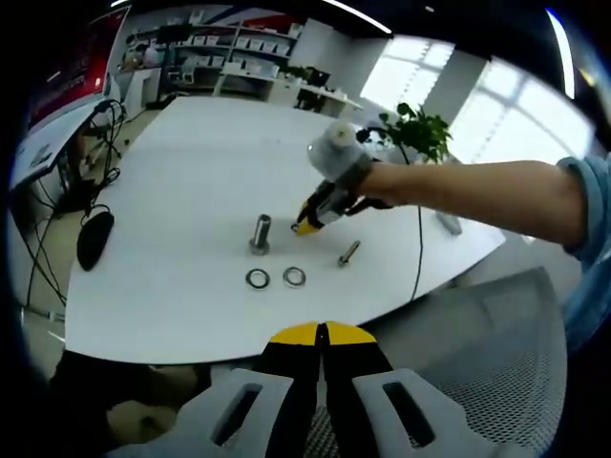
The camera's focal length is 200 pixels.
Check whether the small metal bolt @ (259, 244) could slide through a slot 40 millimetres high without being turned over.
nope

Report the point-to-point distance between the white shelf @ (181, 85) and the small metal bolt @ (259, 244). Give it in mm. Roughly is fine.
around 4585 millimetres

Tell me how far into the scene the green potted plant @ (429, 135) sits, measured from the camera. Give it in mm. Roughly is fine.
around 808 millimetres

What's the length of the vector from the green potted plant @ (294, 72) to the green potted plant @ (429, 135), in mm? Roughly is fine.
around 2996 millimetres

